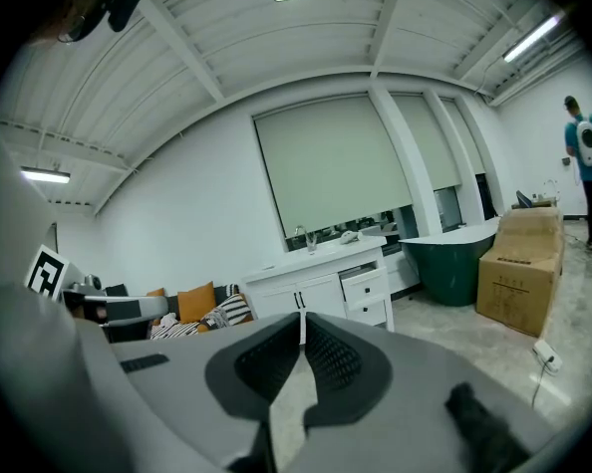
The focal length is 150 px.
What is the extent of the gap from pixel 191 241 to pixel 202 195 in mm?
566

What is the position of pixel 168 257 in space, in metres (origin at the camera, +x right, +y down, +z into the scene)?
(-1.722, 0.274, 1.697)

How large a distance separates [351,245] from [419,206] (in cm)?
106.9

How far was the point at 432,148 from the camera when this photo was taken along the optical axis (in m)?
1.444

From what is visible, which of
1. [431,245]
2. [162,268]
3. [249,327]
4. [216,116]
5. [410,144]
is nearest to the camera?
[249,327]

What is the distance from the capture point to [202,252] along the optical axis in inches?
63.82

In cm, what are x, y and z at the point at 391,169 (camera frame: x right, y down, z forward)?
(112.7, -80.5, 152.6)

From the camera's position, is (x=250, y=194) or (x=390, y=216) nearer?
(x=250, y=194)

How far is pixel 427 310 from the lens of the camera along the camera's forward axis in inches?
39.74

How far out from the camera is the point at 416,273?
3.865ft

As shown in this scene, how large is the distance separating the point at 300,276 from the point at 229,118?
2044 millimetres

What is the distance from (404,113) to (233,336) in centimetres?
274.1

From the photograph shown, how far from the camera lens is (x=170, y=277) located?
1708 mm

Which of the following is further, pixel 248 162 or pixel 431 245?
pixel 248 162

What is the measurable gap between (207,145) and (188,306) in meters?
1.926

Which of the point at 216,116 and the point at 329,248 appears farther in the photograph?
the point at 216,116

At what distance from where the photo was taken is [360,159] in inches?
61.62

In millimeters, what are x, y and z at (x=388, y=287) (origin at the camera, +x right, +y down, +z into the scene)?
(589, 326, 840)

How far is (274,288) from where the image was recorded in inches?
40.69

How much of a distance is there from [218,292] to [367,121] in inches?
107.12

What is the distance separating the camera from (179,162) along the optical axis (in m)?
1.645

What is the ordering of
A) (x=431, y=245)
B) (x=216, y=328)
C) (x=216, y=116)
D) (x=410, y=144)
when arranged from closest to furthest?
(x=431, y=245) < (x=216, y=328) < (x=410, y=144) < (x=216, y=116)

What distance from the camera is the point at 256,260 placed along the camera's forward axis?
153.6 centimetres
